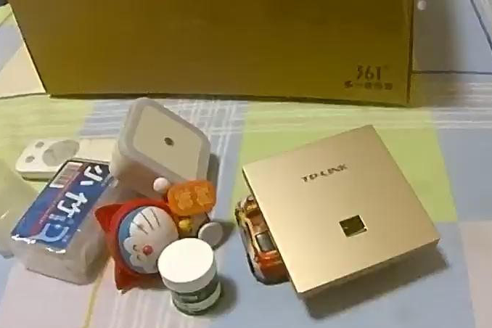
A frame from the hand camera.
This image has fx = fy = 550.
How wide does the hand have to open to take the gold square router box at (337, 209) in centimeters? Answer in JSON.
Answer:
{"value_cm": 8.5}
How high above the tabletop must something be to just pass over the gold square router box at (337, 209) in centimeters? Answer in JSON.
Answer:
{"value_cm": 4.2}
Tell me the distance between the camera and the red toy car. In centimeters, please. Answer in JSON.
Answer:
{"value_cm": 30.3}
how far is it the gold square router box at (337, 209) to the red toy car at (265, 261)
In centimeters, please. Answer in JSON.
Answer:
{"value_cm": 4.9}
